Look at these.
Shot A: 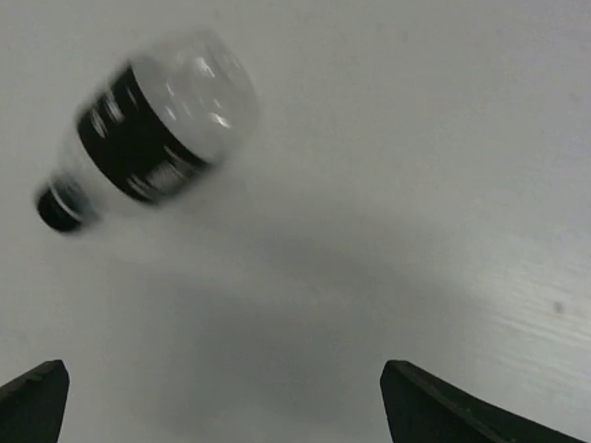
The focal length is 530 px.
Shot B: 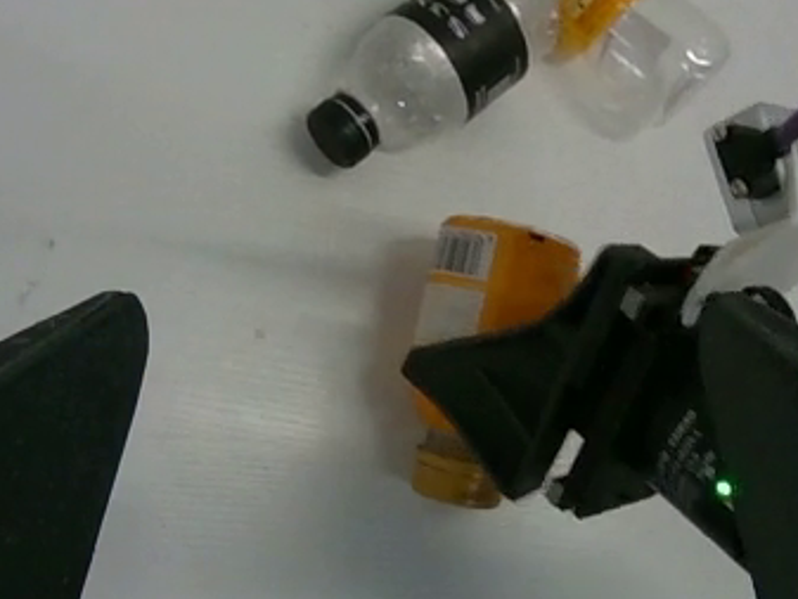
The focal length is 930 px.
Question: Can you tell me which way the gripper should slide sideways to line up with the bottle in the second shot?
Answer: Right

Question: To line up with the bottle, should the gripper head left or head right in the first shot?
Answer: Left

